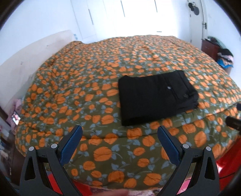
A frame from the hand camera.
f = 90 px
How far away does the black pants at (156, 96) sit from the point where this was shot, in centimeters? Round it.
about 33 cm

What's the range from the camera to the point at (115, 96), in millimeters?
about 395 mm

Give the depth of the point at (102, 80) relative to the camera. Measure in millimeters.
about 512 mm

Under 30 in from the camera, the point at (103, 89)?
yep

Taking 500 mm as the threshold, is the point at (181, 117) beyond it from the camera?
nope

